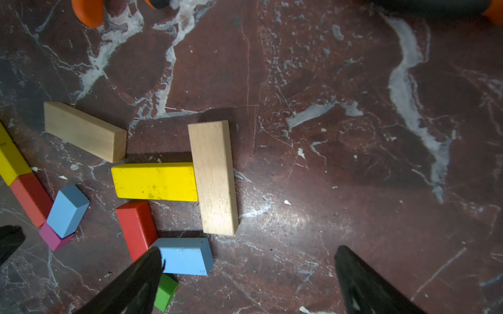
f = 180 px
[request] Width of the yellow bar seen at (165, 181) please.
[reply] About 3.2 cm.
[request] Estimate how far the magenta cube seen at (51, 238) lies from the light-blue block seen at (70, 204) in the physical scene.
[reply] About 7.1 cm.
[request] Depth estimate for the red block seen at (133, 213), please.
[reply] About 17.5 cm.
